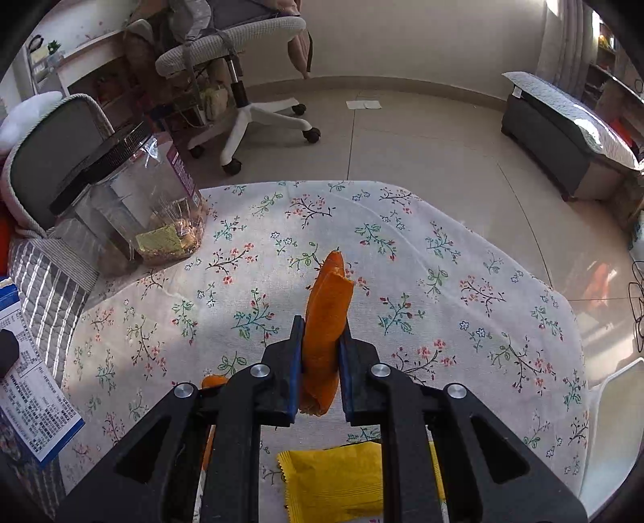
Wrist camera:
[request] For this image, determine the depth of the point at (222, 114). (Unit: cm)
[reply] I'd say 123.1 cm.
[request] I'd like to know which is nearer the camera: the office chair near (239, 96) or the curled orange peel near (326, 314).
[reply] The curled orange peel sits closer.
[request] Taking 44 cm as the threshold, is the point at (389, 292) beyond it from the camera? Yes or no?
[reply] No
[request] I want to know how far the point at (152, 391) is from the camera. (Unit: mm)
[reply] The point at (152, 391) sits about 179 mm away.
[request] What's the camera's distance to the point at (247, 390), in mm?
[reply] I'd estimate 67 mm.
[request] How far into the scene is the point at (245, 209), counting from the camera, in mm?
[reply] That's 297 mm.
